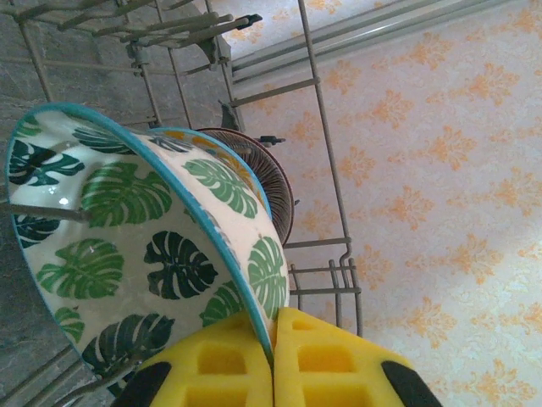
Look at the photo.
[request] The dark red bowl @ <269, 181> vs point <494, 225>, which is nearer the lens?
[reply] dark red bowl @ <269, 181>
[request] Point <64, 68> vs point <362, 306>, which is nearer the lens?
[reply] point <64, 68>
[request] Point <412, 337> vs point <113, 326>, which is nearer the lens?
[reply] point <113, 326>
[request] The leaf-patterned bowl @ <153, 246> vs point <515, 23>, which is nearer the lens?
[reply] leaf-patterned bowl @ <153, 246>
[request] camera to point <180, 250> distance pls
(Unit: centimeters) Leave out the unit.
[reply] 15.3
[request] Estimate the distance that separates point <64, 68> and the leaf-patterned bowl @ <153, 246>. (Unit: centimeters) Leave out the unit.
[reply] 17.6
